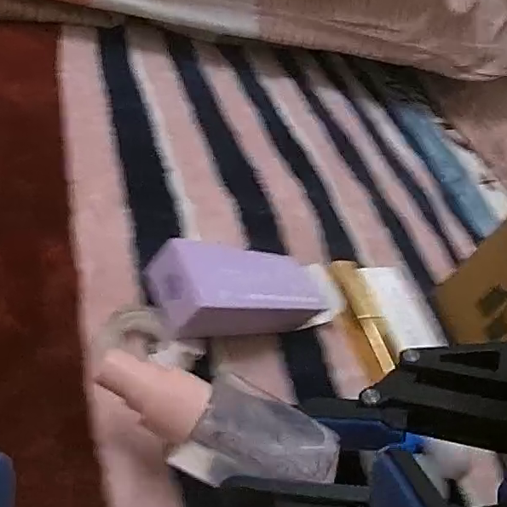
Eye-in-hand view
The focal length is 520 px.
Operator: Please check if the lilac box at (x=206, y=290)'s width goes beyond 4 inches. Return a boolean.
Robot: False
Operator: ok so the lilac box at (x=206, y=290) and the cardboard box at (x=504, y=290), which one is further away from the camera in this shot
Robot: The cardboard box.
